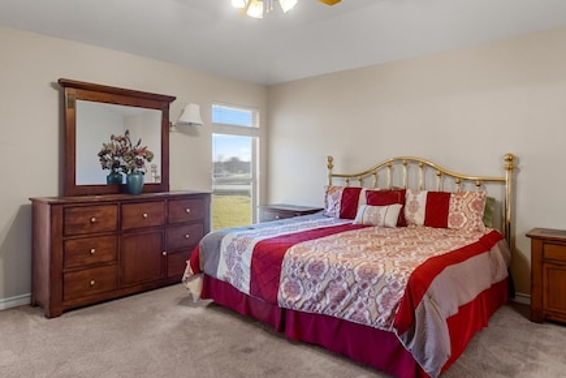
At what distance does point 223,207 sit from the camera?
5407 mm

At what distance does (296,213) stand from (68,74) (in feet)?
9.79

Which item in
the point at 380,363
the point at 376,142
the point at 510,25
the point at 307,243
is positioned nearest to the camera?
the point at 380,363

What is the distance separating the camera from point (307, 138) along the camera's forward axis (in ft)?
17.8

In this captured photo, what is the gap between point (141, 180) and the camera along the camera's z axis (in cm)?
392

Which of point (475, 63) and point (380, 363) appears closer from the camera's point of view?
point (380, 363)

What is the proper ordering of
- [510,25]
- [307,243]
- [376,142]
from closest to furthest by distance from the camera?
[307,243], [510,25], [376,142]

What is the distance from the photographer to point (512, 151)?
12.7ft

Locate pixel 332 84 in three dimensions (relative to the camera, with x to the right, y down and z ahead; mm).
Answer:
(650, -1415, 5132)

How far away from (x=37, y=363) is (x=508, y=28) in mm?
4739

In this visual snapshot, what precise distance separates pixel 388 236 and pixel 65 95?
131 inches

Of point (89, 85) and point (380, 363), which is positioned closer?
point (380, 363)

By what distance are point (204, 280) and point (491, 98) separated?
3335 millimetres

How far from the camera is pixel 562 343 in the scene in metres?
2.94

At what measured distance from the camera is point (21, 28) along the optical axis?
3.31 m

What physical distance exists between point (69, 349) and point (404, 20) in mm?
4067

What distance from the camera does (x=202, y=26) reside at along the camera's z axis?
3.95 metres

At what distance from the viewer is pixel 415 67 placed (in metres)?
4.42

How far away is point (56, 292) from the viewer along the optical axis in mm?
3180

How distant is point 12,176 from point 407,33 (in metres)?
4.13

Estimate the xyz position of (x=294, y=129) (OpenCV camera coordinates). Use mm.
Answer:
(156, -872, 5561)

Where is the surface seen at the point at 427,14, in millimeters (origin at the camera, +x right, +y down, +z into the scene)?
(1377, -1676, 3704)
